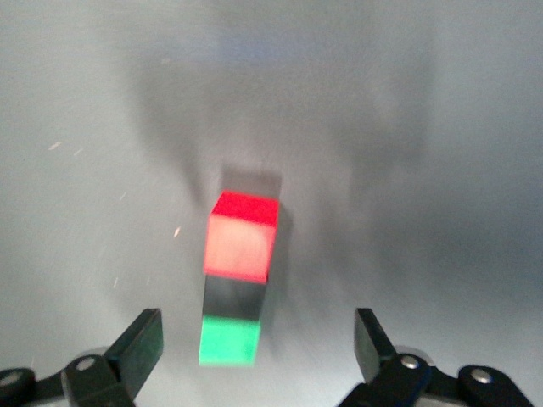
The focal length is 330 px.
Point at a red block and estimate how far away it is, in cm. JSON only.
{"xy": [242, 226], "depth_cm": 15.5}
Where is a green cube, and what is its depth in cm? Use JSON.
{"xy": [229, 342], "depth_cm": 18.1}
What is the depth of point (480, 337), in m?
0.24
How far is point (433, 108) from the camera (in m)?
0.17
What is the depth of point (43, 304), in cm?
22.0
